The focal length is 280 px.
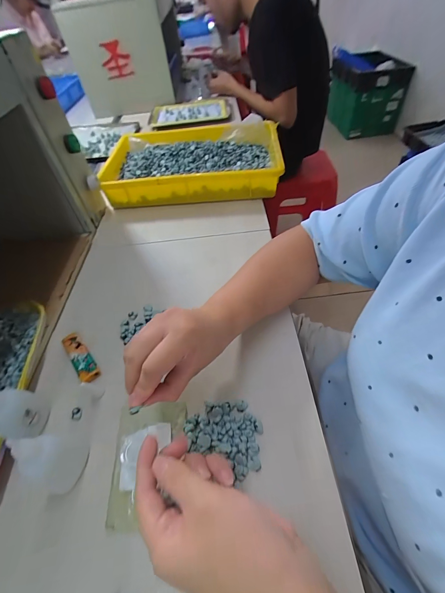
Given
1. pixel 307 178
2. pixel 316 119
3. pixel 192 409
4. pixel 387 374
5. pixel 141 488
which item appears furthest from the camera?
pixel 307 178

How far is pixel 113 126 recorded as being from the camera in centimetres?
89.1

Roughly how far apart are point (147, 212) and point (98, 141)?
0.444 meters

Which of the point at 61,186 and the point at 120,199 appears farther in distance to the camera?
the point at 120,199

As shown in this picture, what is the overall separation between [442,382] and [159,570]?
0.788 ft

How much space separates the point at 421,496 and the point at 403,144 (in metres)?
2.487

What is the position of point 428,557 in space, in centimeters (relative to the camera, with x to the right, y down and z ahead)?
(15.2, 19.3, 20.7)

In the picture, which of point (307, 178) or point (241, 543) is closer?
point (241, 543)

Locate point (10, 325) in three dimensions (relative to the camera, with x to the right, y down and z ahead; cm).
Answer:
(-28.7, 3.9, 37.8)

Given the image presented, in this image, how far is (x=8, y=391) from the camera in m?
0.276

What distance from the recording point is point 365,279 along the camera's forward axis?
13.98 inches

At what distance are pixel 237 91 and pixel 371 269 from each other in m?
0.995

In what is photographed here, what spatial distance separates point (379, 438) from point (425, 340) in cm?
10.1

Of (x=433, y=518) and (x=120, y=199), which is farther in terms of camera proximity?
(x=120, y=199)

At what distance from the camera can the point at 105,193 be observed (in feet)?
1.843

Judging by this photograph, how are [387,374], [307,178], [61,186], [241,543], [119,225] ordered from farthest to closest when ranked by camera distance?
[307,178] → [119,225] → [61,186] → [387,374] → [241,543]

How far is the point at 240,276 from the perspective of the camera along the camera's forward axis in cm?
33.6

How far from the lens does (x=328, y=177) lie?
47.05 inches

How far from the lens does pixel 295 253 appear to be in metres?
0.369

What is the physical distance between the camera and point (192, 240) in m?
0.506

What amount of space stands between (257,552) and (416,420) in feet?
0.554

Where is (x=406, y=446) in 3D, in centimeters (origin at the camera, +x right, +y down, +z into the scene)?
(15.6, 12.7, 23.6)

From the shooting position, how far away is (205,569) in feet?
0.517
